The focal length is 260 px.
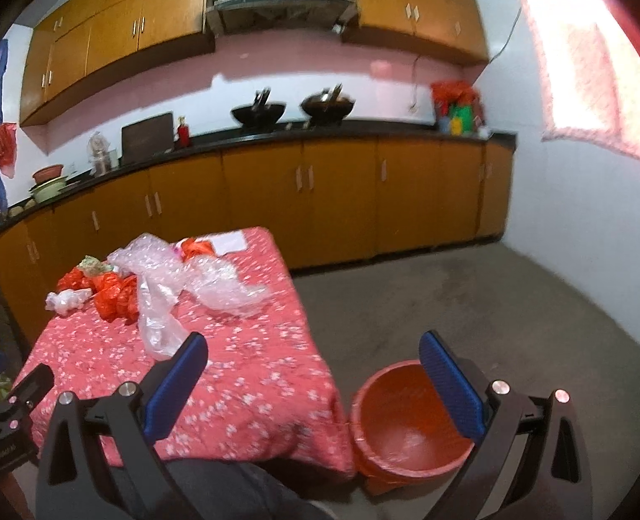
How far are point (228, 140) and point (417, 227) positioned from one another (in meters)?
1.12

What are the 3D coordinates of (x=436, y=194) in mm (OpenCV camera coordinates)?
(688, -384, 1367)

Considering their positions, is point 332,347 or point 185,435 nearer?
point 185,435

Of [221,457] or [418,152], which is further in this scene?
[418,152]

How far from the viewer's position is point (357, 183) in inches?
49.09

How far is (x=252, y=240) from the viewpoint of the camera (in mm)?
608

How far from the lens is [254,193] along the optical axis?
115.7cm

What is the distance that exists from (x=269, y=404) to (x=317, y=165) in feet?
3.66

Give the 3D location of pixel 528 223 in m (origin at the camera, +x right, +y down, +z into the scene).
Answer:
(1.490, -0.268, 1.377)

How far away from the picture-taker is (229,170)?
3.552 ft

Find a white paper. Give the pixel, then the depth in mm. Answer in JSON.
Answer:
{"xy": [231, 242], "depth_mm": 604}

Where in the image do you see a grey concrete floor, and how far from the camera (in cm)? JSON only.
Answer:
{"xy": [484, 308], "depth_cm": 103.6}

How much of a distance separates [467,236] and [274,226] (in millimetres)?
1272

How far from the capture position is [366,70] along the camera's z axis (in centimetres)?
146.4

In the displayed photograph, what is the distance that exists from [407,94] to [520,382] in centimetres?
195.8

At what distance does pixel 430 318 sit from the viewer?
1.03 m

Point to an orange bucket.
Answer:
(404, 421)

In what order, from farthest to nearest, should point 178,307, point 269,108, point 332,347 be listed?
1. point 269,108
2. point 332,347
3. point 178,307

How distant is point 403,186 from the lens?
1304 millimetres

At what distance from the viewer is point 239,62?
1.27m
